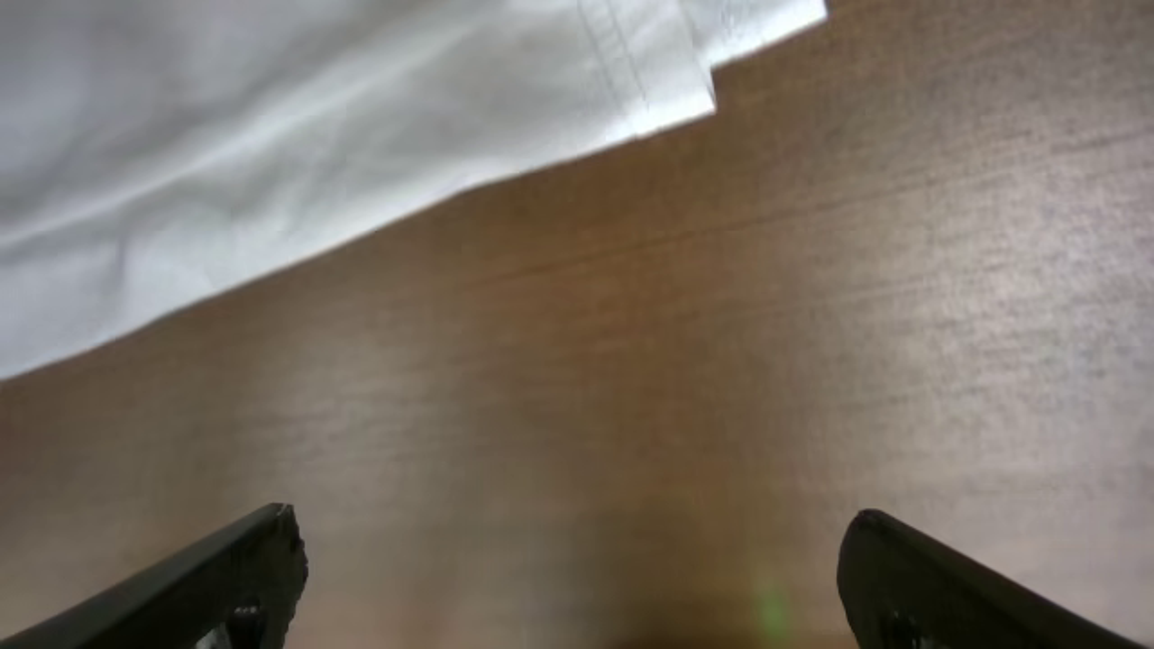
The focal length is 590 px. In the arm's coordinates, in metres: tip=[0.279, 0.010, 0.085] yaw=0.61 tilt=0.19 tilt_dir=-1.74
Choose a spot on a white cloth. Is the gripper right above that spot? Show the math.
White cloth: at (235, 128)
Going straight down, the gripper lands at: (618, 266)
Gap right in the image ~ -0.113 m
Gap up in the image ~ 0.037 m
Image right, in the arm's axes = (cos(yaw), sin(yaw)) = (cos(0.61), sin(0.61)) = (0.820, 0.573)
Image up, in the arm's axes = (-sin(yaw), cos(yaw)) = (-0.573, 0.820)
Move = gap right * image right + gap up * image up = -0.113 * (0.820, 0.573) + 0.037 * (-0.573, 0.820) = (-0.114, -0.034) m
New position = tip + move = (0.279, 0.010) + (-0.114, -0.034) = (0.165, -0.024) m
Length of the move = sqrt((-0.114)**2 + (-0.034)**2) = 0.119 m
Lined up (within 0.02 m)? 0.119 >= 0.02, so no
